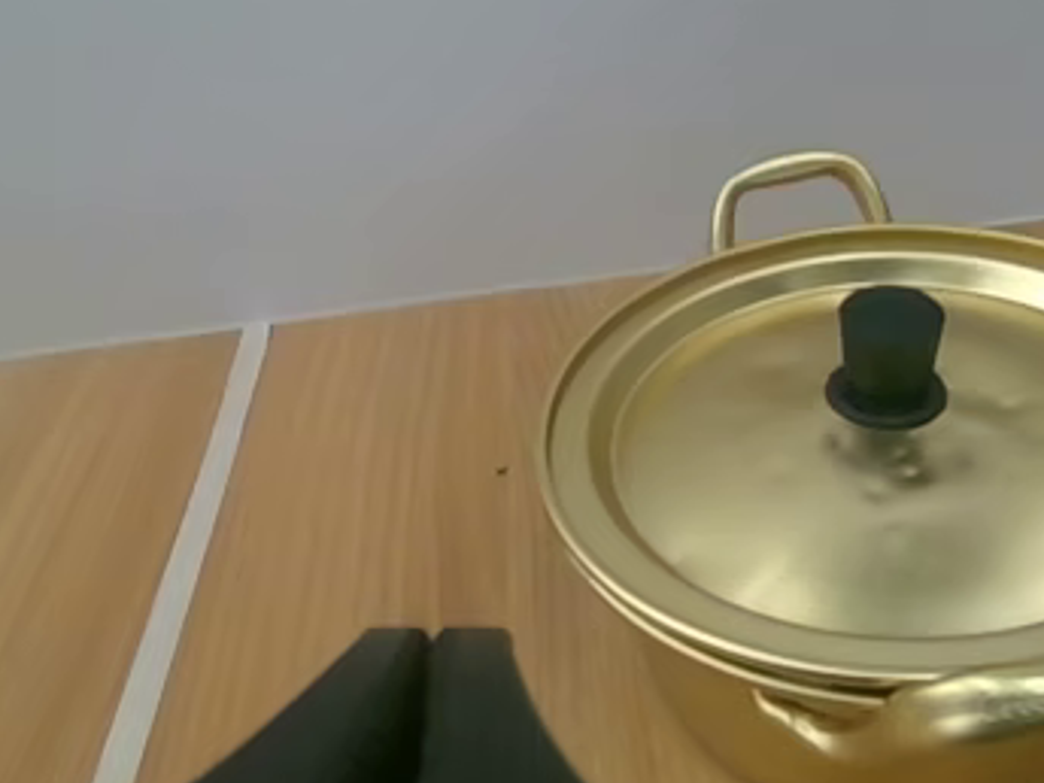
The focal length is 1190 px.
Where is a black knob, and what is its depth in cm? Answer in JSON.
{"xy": [890, 347], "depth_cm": 26.0}
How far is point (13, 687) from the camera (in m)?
0.349
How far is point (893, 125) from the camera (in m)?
0.457
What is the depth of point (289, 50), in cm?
43.4
